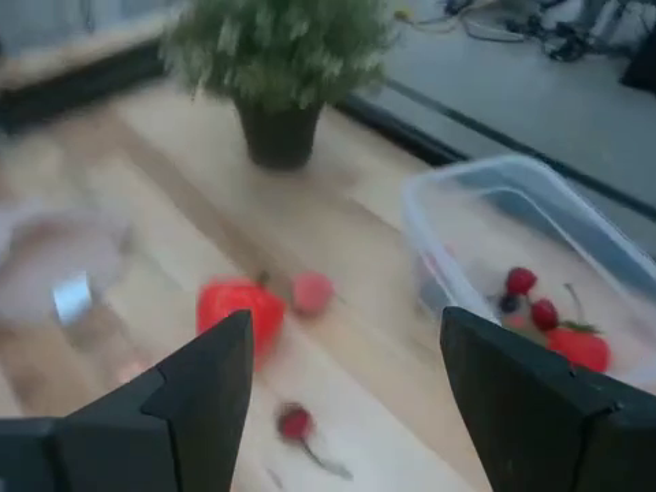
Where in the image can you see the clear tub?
(565, 295)

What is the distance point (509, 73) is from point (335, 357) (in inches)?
105.50

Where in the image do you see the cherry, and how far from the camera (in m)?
[297, 422], 0.269 m

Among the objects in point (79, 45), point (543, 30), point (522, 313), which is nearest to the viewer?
point (522, 313)

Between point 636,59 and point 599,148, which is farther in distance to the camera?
point 636,59

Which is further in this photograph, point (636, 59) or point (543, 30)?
point (543, 30)

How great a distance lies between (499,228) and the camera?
409 millimetres

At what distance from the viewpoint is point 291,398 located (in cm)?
29.3

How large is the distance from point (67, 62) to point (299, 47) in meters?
0.400

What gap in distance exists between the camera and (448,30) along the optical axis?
2.883 m

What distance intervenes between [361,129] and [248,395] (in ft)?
1.440

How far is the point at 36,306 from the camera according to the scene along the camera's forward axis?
319 mm

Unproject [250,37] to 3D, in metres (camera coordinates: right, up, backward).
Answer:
(-0.052, 0.141, -0.296)

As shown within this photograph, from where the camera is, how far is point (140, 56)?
1.826 feet

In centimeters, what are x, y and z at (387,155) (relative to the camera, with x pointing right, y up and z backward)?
(6.2, 9.6, -47.1)

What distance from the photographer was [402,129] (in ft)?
1.586

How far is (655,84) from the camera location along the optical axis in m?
2.410

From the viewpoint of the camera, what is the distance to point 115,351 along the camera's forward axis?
30.4 centimetres

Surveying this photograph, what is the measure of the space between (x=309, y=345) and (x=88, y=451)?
0.286 meters
